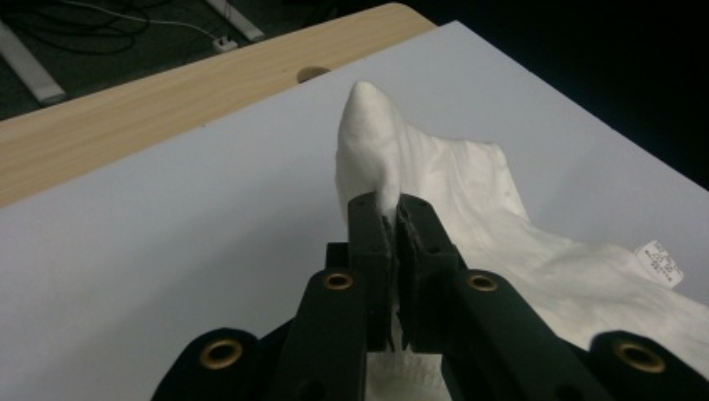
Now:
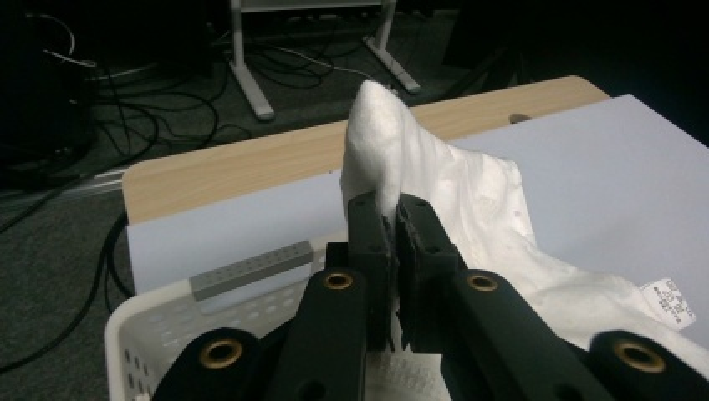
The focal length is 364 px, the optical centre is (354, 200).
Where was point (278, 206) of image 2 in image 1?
out of view
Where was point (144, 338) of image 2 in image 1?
out of view
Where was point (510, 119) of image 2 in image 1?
[299, 77]
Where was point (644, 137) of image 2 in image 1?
[474, 78]
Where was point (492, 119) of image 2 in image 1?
[270, 81]
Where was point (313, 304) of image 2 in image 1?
on the gripper
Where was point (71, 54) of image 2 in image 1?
out of view
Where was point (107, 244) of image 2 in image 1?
out of view
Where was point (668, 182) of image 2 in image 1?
[502, 138]
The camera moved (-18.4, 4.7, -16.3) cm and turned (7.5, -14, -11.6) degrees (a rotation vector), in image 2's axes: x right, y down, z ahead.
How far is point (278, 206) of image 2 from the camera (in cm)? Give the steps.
In image 1: out of view, so can't triangulate
Depth ≈ 36.3 cm
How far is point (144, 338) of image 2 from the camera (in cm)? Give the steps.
In image 1: out of view, so can't triangulate
Depth ≈ 22.3 cm
